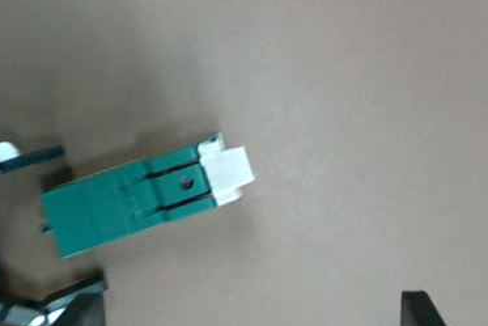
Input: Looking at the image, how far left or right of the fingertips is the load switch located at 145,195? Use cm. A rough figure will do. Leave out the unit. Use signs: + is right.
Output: -8
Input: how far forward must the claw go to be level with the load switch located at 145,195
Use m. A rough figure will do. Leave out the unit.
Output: 0.16
